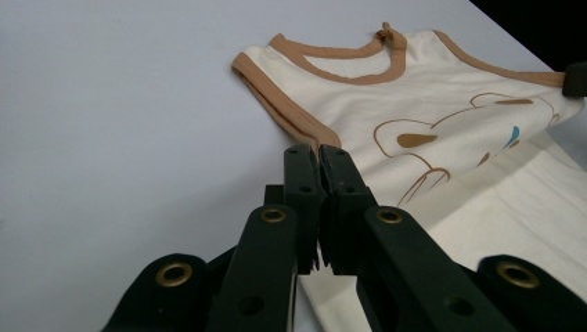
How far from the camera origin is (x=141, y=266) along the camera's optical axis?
0.12m

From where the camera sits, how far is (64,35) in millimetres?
171

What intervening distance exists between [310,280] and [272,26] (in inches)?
7.66

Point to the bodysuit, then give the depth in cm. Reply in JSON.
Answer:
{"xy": [416, 125], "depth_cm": 20.2}

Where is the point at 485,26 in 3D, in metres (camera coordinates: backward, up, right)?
(-0.403, 0.188, 0.259)

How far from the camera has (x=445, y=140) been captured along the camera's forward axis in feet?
0.59

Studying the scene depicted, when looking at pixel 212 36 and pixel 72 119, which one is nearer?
pixel 72 119

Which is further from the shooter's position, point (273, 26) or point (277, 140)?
point (273, 26)

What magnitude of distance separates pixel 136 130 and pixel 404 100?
18.4cm

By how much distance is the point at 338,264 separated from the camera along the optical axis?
0.08 meters

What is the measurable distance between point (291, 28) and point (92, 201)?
0.20 metres

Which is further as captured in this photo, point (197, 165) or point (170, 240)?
point (197, 165)

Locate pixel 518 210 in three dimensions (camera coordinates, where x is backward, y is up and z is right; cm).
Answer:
(-20.7, -3.1, 15.7)

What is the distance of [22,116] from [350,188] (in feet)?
0.50

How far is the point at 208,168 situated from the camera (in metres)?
0.15

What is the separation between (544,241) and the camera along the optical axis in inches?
7.83

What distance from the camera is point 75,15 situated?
0.18 meters

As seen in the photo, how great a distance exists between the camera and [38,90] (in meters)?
0.15
